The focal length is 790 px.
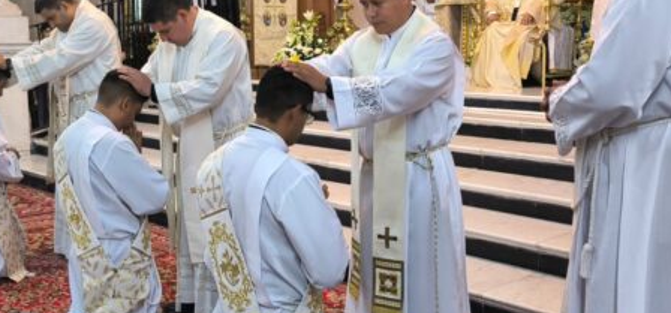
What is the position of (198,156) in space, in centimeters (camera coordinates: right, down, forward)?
(-77, 0, 442)

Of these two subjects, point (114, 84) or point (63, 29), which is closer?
point (114, 84)

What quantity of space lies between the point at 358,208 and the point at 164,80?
1604 mm

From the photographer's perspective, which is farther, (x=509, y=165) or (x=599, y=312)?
(x=509, y=165)

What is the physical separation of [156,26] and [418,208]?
69.9 inches

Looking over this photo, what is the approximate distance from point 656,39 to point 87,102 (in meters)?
4.39

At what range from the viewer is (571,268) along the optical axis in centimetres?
262

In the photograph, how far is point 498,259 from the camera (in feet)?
16.6

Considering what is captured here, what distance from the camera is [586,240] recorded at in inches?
102

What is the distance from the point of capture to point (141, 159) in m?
3.63

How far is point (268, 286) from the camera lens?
2608 mm

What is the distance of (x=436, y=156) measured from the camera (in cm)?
338

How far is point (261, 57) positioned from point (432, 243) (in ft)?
24.1

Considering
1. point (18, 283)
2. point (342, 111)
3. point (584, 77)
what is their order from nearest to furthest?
point (584, 77), point (342, 111), point (18, 283)

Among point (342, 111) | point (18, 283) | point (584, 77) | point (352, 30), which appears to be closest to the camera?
point (584, 77)

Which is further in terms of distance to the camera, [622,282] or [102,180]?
[102,180]

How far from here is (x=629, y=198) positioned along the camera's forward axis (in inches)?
95.6

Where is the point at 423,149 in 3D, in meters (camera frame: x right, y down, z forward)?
(0.37, -0.03, 3.37)

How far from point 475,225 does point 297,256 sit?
295 cm

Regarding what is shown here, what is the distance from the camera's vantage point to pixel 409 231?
3352mm

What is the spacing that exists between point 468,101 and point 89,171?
5617 millimetres

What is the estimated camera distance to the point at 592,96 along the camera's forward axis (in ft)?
7.59

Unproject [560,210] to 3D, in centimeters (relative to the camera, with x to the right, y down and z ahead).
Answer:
(150, 36, 534)
